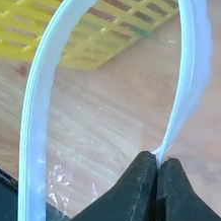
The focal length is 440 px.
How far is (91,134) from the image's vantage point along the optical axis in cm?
47.0

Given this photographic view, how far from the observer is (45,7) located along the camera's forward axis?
0.339 metres

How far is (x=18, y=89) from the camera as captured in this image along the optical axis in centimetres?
54.0

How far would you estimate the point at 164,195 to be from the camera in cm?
10.4

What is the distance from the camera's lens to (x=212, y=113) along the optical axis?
0.468 ft

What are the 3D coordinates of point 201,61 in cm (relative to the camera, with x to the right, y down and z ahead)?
(2.9, -1.5, 13.3)

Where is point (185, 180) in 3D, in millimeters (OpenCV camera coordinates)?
(20, 19, 114)

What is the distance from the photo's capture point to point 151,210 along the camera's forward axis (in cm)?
10.4

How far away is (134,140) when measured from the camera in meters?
0.439

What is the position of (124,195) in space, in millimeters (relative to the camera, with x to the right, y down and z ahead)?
(4, 20, 105)

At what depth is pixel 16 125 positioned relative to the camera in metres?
0.533

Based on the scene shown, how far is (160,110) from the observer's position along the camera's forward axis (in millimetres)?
427
